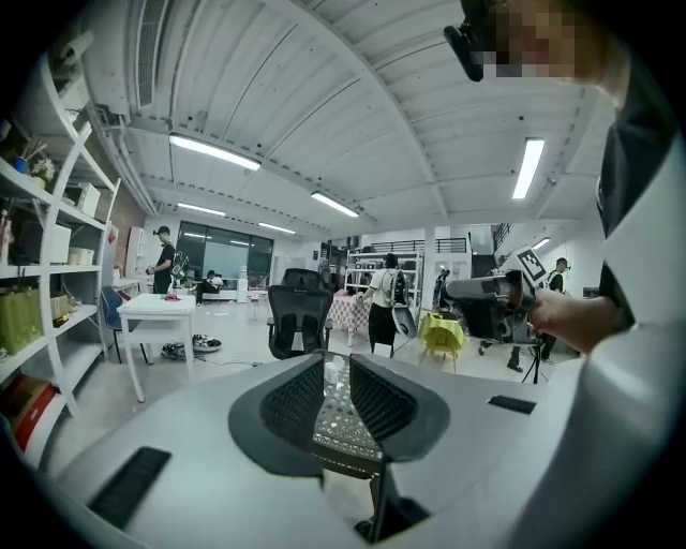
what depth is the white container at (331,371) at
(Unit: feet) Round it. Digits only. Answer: 2
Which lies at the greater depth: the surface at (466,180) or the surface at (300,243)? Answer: surface at (300,243)
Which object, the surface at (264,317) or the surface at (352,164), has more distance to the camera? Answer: surface at (264,317)
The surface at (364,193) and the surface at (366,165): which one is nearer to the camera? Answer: surface at (366,165)
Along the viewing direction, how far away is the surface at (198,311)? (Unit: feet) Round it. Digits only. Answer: 10
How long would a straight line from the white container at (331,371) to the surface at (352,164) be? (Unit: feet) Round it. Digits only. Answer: 9
